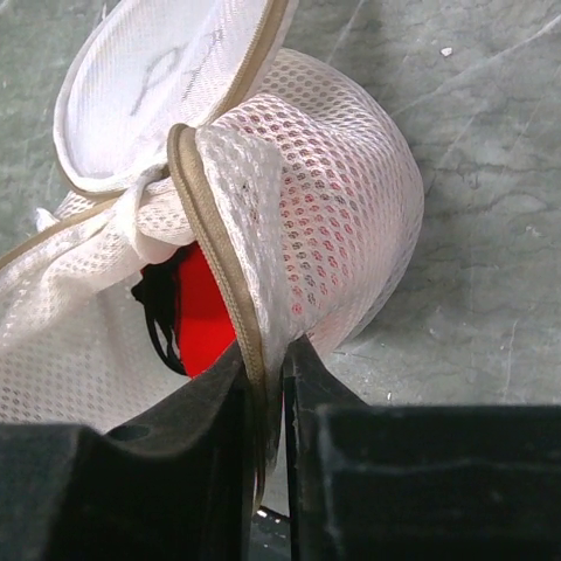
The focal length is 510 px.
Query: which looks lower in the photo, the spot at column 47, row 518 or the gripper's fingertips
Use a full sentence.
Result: The spot at column 47, row 518 is lower in the photo.
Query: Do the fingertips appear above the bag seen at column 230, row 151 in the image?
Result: No.
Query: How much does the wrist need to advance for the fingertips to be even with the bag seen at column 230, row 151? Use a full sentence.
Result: The forward distance from the fingertips along the tool axis to the bag seen at column 230, row 151 is 25 millimetres.
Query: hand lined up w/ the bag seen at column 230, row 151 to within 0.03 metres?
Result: no
